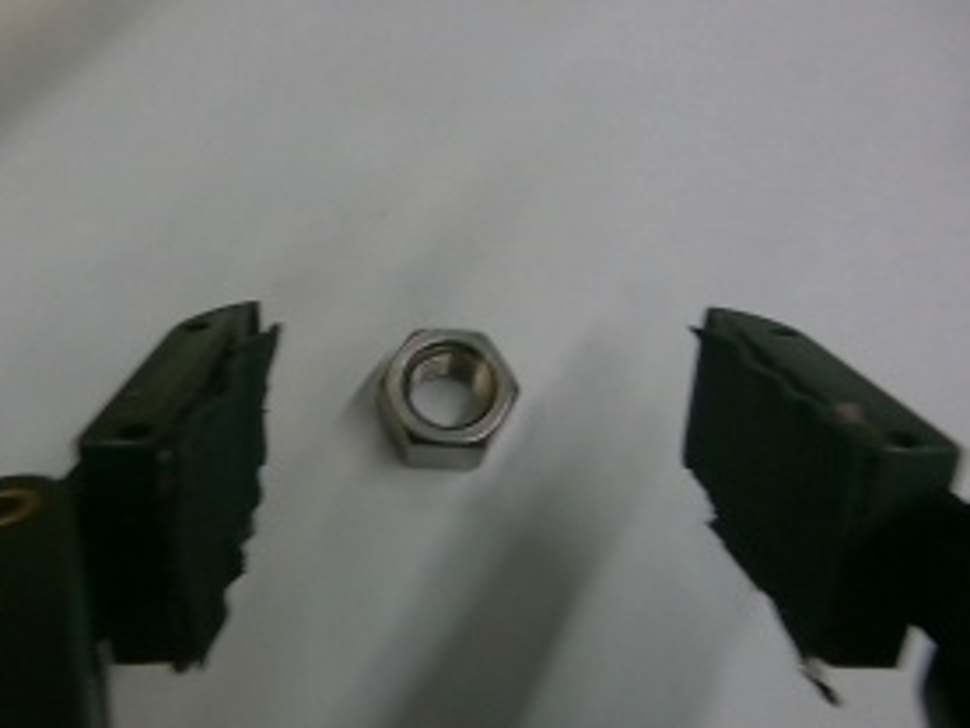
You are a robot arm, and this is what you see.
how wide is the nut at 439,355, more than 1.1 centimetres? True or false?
true
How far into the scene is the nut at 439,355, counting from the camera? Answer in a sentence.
The distance from the camera to the nut at 439,355 is 4.9 inches.
